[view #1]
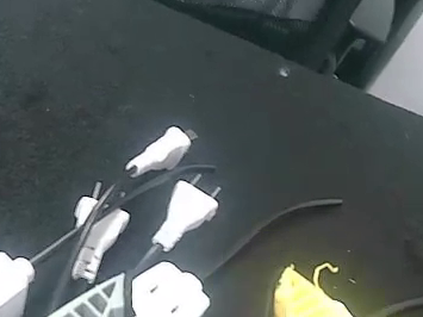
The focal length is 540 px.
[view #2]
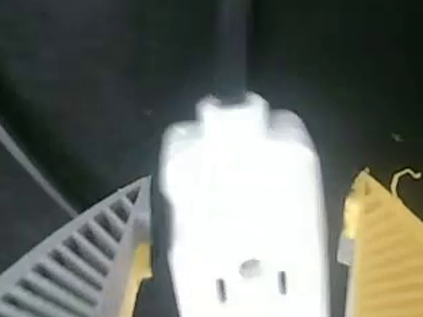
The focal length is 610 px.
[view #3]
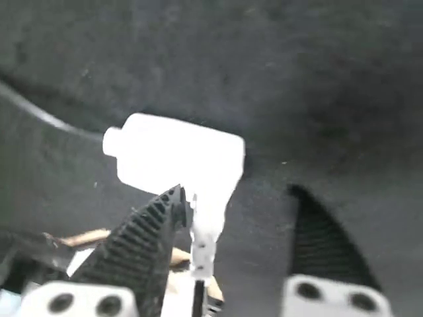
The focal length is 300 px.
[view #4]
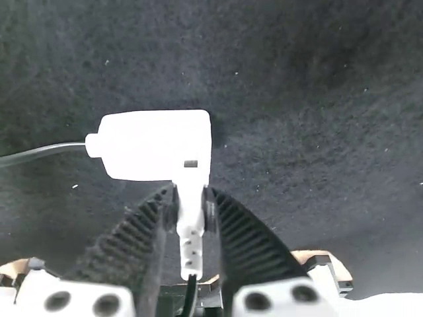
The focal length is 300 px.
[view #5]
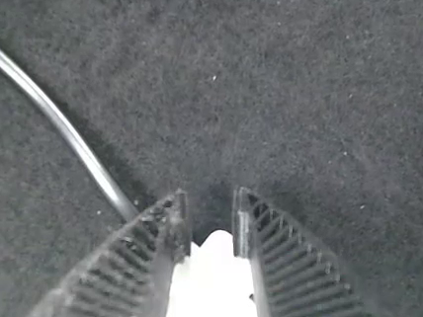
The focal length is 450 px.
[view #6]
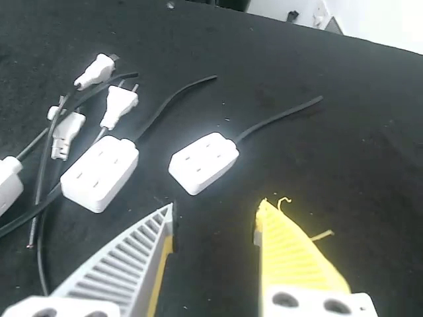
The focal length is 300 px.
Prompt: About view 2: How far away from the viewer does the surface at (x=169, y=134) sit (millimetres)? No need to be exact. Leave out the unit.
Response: 124

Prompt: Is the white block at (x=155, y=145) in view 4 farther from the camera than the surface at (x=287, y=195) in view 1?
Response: No.

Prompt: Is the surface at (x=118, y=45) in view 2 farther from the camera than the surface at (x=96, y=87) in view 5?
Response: No.

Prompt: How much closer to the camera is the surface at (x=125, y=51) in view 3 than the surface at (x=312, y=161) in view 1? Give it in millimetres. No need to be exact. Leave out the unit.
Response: 240

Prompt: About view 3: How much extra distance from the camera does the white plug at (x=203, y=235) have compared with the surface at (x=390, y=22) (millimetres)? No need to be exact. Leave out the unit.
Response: 29

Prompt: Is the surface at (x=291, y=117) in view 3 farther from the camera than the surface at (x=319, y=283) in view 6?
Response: Yes.

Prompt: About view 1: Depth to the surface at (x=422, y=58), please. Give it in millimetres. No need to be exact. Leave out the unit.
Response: 1346

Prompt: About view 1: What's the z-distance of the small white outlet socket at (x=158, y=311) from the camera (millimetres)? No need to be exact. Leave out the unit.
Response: 209

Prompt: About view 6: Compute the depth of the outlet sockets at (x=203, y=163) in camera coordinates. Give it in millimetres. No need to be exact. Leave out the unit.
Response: 216

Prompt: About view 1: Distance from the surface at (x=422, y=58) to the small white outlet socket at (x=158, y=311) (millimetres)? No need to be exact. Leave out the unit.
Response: 1287

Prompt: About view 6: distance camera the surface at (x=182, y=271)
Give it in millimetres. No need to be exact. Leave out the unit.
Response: 190

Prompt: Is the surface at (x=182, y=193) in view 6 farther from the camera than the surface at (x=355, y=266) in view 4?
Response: No.

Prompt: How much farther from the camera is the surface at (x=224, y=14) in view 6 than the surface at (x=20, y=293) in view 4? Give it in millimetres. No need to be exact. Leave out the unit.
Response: 158

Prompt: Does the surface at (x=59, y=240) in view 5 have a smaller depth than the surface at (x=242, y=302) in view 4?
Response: No.

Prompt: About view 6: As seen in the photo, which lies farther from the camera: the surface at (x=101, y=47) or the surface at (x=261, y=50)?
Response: surface at (x=261, y=50)

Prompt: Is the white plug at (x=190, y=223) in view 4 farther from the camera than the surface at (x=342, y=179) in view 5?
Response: No.

